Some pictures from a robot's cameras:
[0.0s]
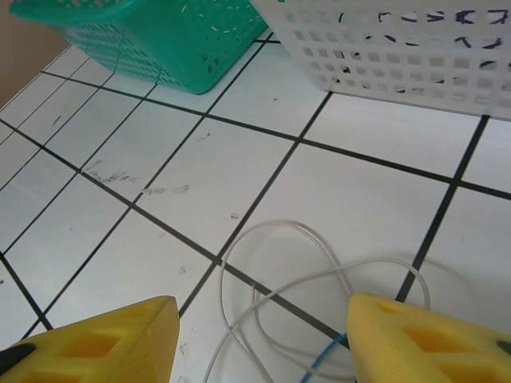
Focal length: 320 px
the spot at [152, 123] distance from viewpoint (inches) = 12.0
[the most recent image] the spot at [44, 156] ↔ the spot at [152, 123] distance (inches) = 5.8
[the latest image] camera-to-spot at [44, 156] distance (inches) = 13.9
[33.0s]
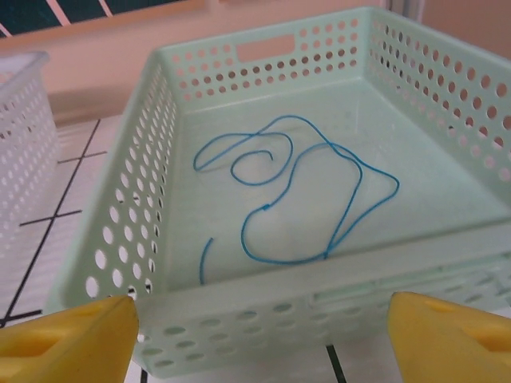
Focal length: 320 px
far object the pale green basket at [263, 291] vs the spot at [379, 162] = spot at [379, 162]
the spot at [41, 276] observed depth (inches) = 9.1
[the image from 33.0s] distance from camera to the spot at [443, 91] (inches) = 10.2
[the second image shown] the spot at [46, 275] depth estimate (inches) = 9.1
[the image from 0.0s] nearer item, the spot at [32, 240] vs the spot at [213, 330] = spot at [213, 330]
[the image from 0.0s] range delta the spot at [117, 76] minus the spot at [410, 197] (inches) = 8.7
